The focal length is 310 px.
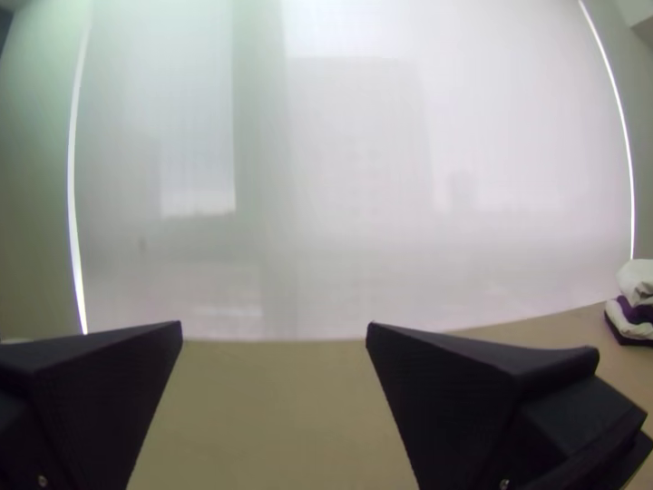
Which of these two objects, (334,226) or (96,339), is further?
(334,226)

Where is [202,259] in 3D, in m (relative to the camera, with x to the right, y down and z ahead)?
(-0.275, 0.033, 0.659)

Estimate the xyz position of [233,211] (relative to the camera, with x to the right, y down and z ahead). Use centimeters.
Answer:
(-20.0, -7.3, 65.4)

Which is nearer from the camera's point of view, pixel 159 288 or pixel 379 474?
pixel 379 474

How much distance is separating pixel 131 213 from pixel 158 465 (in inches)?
23.75

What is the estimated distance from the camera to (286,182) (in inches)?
25.86

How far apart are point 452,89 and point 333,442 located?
762mm

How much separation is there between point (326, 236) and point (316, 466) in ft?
1.596

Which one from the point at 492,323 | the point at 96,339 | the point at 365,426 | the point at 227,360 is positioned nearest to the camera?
the point at 96,339

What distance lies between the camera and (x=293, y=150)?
65.2cm

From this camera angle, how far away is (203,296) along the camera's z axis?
0.665 metres

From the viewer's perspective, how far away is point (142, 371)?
0.234 feet

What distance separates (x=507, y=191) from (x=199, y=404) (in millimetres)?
791

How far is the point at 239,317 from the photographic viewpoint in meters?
0.674

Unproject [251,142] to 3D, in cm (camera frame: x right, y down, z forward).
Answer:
(-15.8, -22.4, 64.4)

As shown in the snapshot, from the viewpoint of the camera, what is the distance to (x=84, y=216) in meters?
0.630

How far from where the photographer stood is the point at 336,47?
636 mm

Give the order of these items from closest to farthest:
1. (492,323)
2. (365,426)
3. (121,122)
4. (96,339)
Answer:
(96,339), (365,426), (121,122), (492,323)

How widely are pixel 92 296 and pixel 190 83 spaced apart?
0.610 meters

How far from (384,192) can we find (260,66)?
404 mm

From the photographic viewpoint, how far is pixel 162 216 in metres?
0.644

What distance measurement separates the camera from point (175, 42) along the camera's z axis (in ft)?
1.981

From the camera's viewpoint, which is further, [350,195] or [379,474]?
[350,195]
